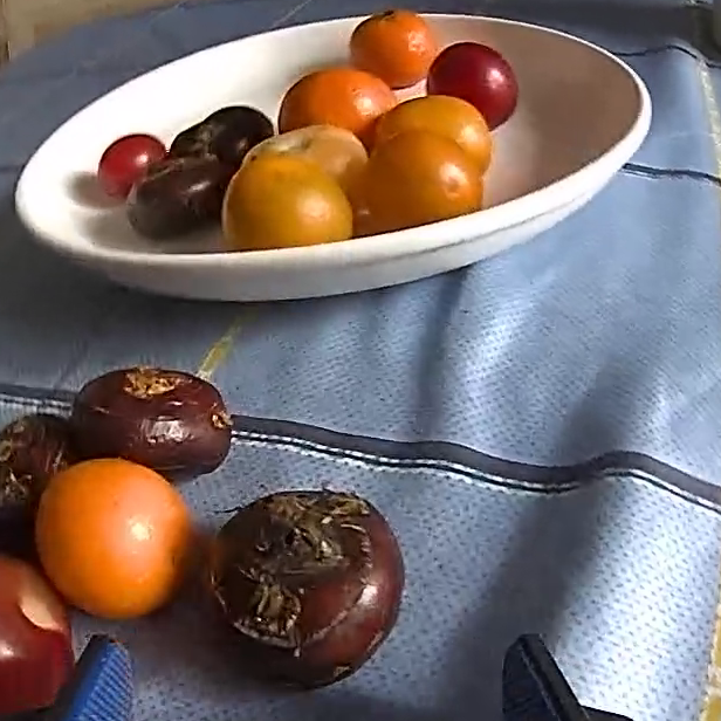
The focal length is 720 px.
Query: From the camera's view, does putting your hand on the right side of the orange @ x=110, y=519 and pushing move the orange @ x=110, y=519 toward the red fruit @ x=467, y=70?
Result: no
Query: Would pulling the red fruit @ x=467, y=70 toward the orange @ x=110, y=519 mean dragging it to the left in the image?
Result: yes
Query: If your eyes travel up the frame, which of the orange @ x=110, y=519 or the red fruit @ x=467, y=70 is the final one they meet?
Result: the red fruit
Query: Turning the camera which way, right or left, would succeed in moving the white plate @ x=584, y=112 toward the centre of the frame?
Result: right
